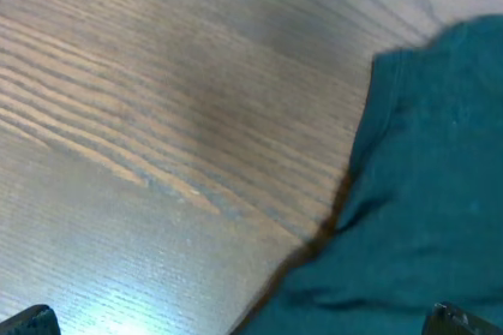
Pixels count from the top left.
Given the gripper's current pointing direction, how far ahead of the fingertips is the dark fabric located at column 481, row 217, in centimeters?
21.3 cm
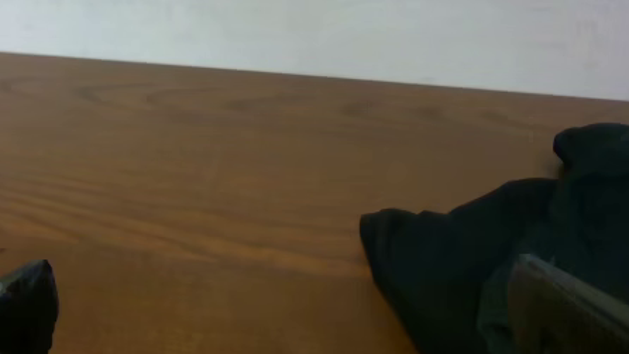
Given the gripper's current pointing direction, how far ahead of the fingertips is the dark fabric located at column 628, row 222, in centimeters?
17.7 cm
